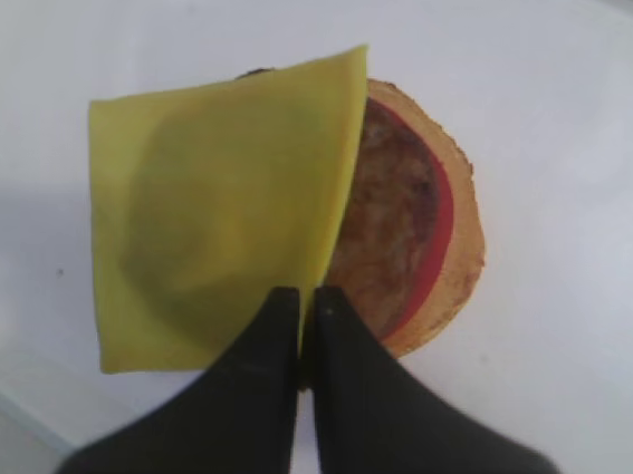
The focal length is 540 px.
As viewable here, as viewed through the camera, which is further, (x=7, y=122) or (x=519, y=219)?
(x=7, y=122)

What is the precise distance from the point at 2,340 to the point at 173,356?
0.09m

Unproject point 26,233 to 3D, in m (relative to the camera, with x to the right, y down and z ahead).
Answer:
(-0.110, -0.001, 0.207)

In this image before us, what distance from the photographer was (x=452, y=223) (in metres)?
0.16

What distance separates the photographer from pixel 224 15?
0.20 metres

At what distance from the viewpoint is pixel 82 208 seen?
0.670ft

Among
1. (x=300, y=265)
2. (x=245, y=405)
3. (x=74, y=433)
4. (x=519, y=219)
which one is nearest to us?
(x=245, y=405)

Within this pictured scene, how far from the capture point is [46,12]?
0.679 ft

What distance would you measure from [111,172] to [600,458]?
7.00 inches

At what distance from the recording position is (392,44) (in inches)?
7.43

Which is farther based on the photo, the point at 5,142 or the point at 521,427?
the point at 5,142

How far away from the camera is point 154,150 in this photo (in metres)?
0.16

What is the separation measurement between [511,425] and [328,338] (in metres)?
0.12

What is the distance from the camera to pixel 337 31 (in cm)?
19.2

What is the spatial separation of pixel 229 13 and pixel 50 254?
11.2cm

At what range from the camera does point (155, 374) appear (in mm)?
200

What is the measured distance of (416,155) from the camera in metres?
0.15

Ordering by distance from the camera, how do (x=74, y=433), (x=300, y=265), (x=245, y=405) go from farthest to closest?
(x=74, y=433) > (x=300, y=265) > (x=245, y=405)

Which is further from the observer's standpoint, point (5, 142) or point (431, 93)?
point (5, 142)

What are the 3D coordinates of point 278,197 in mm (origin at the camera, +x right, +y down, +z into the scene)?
(-10, -10, 144)

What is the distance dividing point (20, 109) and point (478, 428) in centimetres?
20.7

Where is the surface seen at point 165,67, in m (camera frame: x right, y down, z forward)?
(-0.056, -0.063, 0.200)

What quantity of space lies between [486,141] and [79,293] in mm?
156
